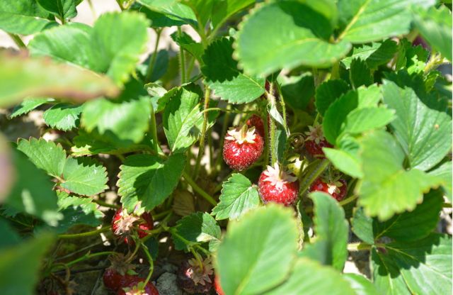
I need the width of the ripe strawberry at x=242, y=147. 2.7 centimetres.
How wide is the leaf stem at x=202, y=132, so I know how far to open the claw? 0.3 centimetres.
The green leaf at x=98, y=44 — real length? 6.6 centimetres.
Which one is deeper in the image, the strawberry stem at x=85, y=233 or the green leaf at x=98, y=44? The strawberry stem.
